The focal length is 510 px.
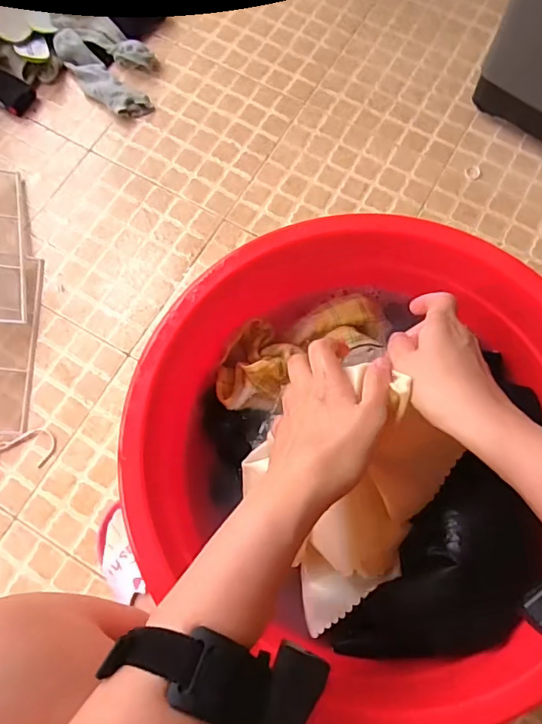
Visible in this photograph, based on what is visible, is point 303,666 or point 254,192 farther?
point 254,192

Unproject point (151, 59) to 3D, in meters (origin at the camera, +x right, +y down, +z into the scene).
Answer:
(-0.236, -0.597, 1.016)

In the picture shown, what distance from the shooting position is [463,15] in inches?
41.54

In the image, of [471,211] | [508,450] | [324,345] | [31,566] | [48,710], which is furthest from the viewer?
[471,211]

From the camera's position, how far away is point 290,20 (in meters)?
1.066

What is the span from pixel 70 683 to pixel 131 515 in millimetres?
119

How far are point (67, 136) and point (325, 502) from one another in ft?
3.150

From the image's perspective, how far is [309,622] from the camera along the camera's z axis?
42.6 cm

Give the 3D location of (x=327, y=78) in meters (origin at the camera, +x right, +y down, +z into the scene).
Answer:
(0.112, -0.563, 1.024)

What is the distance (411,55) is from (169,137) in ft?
1.683

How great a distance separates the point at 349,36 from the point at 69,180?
63.5cm

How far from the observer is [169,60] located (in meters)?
1.045

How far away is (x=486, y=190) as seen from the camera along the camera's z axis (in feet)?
3.087

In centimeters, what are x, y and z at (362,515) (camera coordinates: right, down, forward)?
(7.2, 12.1, 40.6)

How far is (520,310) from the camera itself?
44.1 centimetres

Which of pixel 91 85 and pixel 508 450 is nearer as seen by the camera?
pixel 508 450

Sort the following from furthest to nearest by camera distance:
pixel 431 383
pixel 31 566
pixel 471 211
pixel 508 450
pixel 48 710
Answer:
pixel 471 211 → pixel 31 566 → pixel 431 383 → pixel 508 450 → pixel 48 710

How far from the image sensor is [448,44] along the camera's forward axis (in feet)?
3.406

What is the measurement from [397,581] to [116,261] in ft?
2.377

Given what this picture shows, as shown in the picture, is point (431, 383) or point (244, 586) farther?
point (431, 383)

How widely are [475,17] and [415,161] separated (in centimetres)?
37.2

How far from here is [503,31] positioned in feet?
2.890

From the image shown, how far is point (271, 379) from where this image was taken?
47.5cm
